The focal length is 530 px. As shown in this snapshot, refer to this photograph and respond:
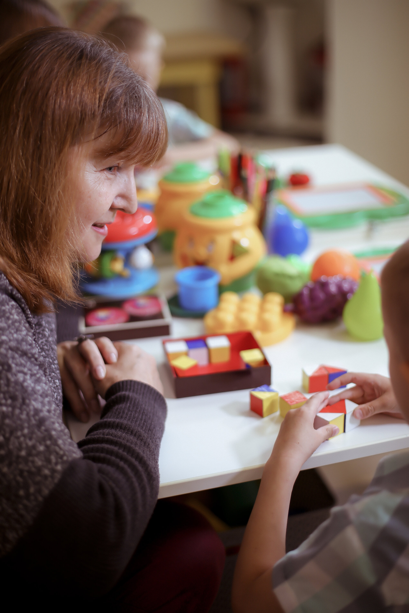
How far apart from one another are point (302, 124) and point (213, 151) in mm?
2054

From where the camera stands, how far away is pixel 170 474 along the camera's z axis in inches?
24.0

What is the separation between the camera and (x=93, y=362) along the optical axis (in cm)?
73

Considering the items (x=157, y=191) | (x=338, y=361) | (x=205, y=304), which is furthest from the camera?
(x=157, y=191)

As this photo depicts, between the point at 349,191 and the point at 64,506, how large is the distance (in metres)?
1.27

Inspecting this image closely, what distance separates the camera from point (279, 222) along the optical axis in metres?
1.17

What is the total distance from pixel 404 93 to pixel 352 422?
8.62 feet

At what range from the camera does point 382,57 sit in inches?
112

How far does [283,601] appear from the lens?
50cm

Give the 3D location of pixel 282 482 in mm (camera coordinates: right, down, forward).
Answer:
(86, 195, 583)

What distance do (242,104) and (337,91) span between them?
1337 mm

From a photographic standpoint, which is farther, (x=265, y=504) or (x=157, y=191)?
(x=157, y=191)

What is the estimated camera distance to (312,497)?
1213mm

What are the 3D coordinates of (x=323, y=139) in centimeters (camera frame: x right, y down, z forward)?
(88, -123, 389)

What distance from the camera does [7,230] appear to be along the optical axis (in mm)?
583

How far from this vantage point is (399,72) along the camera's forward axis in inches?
110

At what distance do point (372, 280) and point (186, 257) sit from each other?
1.27 feet

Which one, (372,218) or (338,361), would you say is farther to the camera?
(372,218)

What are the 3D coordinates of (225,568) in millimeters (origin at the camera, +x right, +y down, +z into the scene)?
(41, 523, 1050)

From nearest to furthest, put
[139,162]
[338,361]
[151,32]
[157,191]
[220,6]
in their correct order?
[139,162] < [338,361] < [157,191] < [151,32] < [220,6]

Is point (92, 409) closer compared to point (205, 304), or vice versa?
point (92, 409)

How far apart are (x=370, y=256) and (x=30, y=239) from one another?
774mm

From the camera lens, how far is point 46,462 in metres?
0.50
